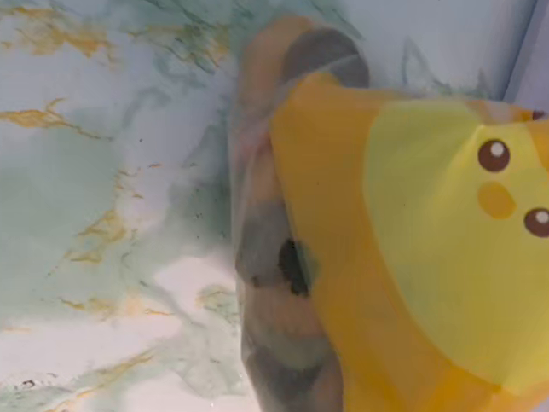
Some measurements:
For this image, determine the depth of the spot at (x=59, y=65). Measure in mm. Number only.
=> 176
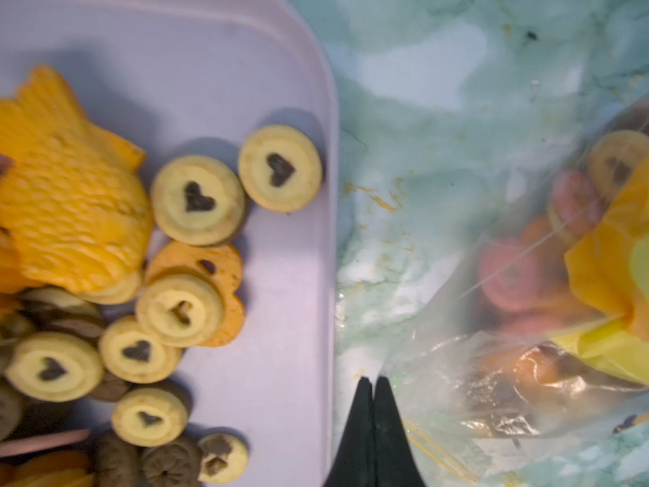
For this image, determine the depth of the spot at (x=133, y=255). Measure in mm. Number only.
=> 104
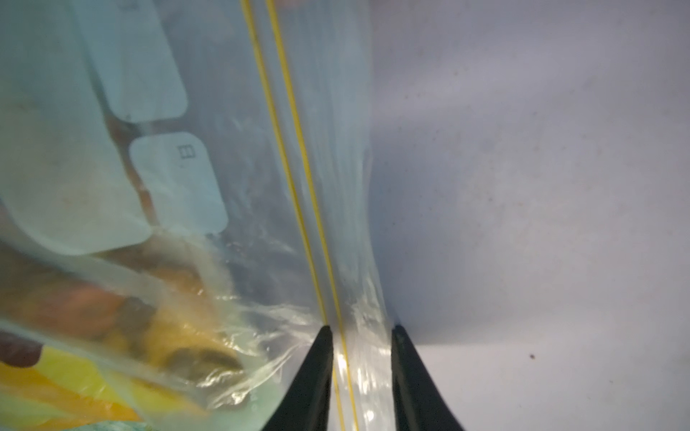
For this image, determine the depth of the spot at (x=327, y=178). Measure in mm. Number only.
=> 76
